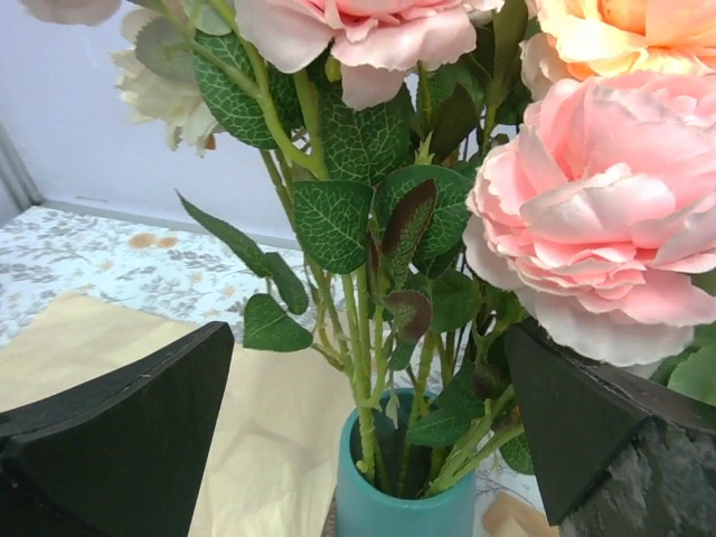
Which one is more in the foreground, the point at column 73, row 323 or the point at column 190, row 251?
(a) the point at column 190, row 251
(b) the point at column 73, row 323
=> (b) the point at column 73, row 323
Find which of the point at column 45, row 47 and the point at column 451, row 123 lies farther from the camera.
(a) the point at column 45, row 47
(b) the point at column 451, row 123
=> (a) the point at column 45, row 47
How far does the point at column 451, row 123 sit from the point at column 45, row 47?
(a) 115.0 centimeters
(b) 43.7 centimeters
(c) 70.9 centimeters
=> (c) 70.9 centimeters
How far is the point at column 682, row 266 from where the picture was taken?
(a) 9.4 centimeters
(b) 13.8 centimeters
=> (a) 9.4 centimeters
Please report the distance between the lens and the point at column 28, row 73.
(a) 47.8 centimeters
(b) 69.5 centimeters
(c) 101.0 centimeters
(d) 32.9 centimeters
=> (b) 69.5 centimeters
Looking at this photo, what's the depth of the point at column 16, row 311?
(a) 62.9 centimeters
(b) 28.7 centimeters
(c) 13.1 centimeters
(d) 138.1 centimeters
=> (a) 62.9 centimeters
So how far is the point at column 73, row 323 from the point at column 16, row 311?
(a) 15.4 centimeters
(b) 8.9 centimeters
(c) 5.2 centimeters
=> (b) 8.9 centimeters
